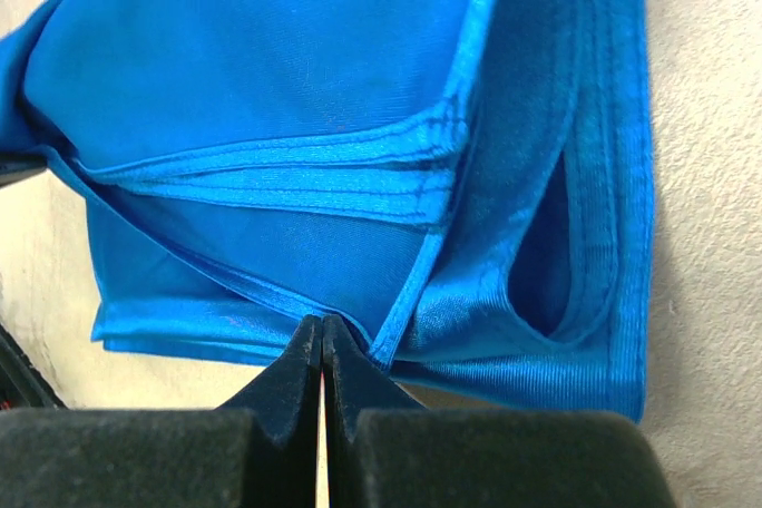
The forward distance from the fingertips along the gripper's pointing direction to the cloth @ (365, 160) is 0.9 inches.
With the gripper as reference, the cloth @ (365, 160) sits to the right.
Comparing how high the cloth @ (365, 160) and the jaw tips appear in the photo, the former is higher.
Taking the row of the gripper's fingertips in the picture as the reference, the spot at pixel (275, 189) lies above it.
